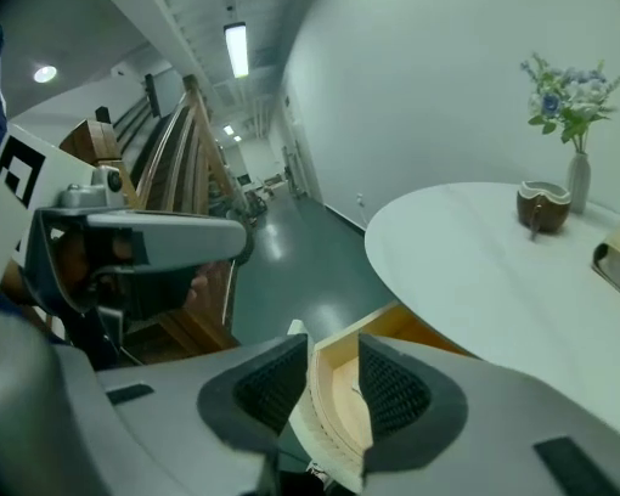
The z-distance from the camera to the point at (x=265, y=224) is 2.98 m.
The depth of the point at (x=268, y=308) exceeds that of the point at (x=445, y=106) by 0.86 m.
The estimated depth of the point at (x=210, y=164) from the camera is 2.15 m.
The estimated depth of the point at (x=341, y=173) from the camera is 1.74 m.
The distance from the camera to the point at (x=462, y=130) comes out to 0.46 m.
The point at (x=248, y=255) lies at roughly 2.09 m from the camera.
